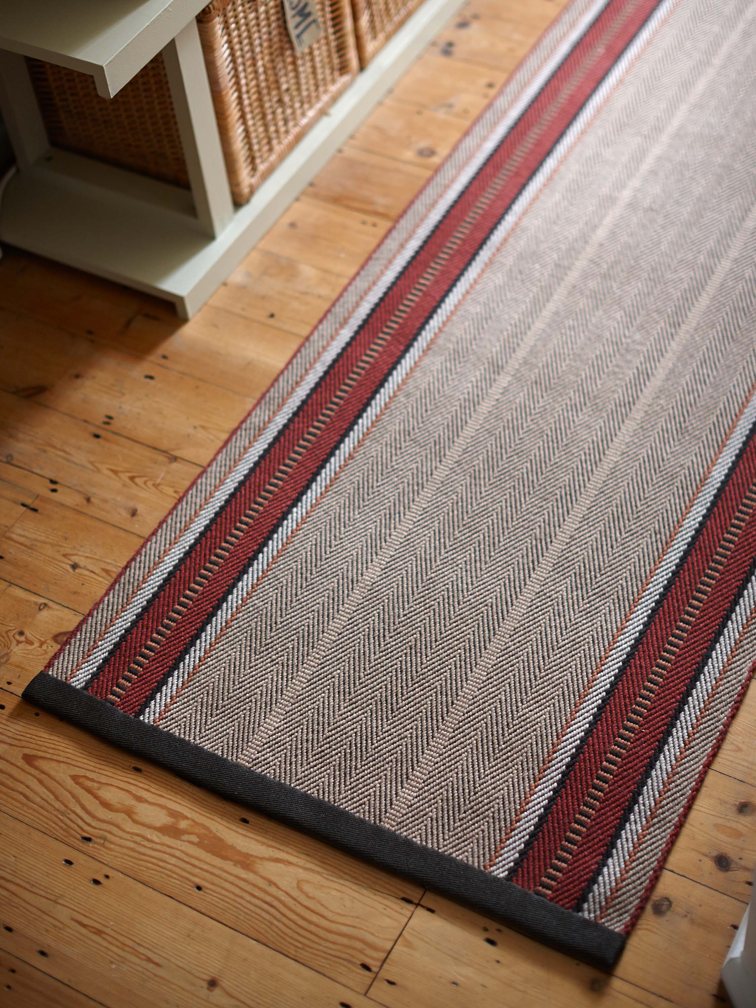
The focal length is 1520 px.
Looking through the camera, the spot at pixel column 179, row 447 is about 1.9 m away.
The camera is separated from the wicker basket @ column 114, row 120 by 2.1 m.
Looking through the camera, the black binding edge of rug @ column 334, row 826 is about 1.7 m away.
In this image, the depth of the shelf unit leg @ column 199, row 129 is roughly 2.0 m.
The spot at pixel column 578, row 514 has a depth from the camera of 1.8 m.
